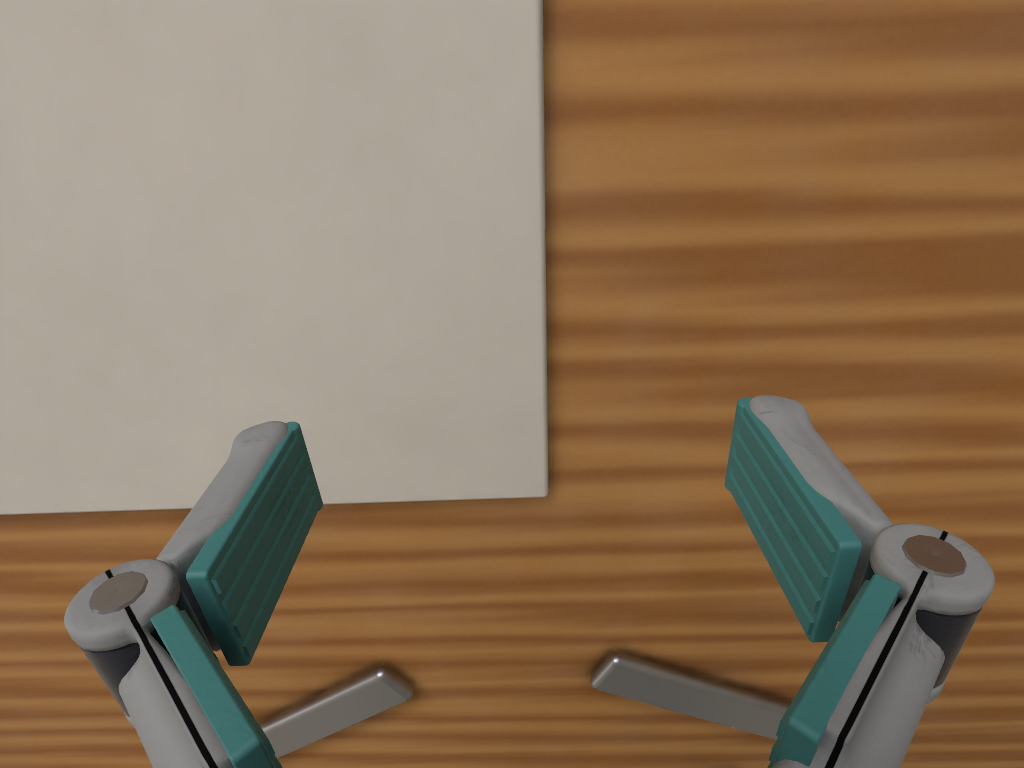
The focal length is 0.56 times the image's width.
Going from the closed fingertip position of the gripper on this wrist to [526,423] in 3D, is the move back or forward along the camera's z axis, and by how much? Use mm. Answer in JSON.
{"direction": "forward", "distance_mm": 75}

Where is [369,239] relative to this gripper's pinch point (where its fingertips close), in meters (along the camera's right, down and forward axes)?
(-0.045, -0.059, 0.041)

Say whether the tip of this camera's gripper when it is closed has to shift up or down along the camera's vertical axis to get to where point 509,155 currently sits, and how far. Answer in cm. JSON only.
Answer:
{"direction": "up", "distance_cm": 8.0}

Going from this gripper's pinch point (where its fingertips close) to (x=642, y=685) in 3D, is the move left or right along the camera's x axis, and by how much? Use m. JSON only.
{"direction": "right", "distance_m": 0.062}

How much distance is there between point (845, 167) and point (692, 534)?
14.8 centimetres

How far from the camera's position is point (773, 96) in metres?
0.16

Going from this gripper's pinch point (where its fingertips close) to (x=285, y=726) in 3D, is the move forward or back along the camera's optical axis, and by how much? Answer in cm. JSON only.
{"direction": "forward", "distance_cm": 16.7}

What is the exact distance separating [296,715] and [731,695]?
0.723 feet

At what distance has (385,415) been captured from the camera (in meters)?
0.21

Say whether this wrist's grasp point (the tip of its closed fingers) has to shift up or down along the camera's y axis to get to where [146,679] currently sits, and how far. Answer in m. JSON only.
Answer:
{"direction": "down", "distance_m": 0.027}

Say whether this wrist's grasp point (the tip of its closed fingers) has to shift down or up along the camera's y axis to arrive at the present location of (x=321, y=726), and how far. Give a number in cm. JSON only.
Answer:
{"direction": "down", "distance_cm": 16.2}

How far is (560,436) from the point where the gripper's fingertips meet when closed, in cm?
8.5

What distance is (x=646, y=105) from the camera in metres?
0.16

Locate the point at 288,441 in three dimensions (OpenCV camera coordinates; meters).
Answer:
(-0.048, 0.012, 0.125)

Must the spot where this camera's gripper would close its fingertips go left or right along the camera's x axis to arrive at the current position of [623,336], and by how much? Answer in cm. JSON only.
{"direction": "right", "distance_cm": 3.6}

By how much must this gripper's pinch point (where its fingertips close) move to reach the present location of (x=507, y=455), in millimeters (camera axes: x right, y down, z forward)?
(-3, 11, 82)

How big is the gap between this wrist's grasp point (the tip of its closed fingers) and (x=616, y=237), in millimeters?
81

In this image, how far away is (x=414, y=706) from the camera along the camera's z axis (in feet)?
1.01

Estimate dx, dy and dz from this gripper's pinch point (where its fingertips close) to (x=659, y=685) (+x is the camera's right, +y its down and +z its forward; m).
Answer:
(0.070, 0.132, 0.149)
